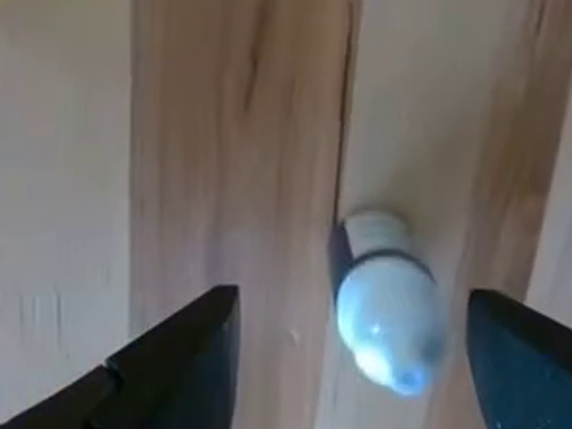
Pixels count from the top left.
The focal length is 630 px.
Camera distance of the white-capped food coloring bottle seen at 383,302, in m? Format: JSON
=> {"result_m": 0.10}
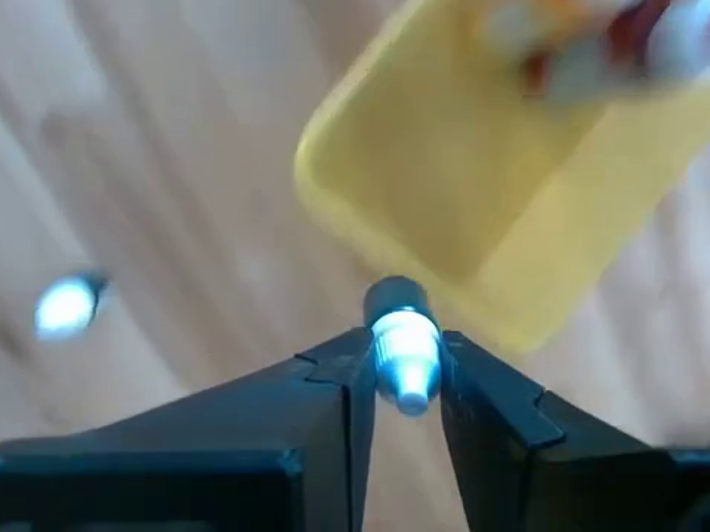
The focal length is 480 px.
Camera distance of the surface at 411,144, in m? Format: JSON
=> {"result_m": 0.24}
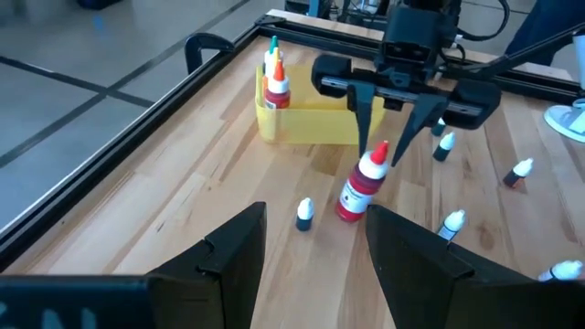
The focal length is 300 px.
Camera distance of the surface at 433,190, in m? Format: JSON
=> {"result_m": 0.41}
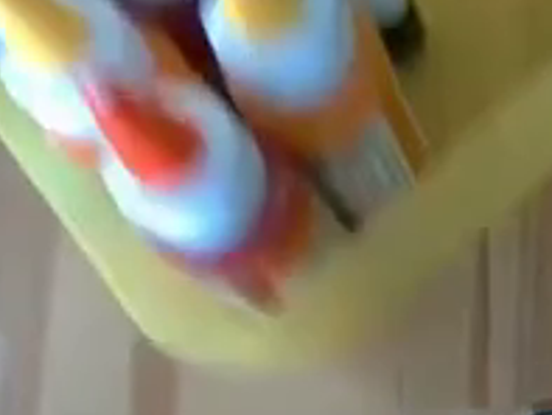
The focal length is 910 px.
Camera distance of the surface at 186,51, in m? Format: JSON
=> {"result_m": 0.21}
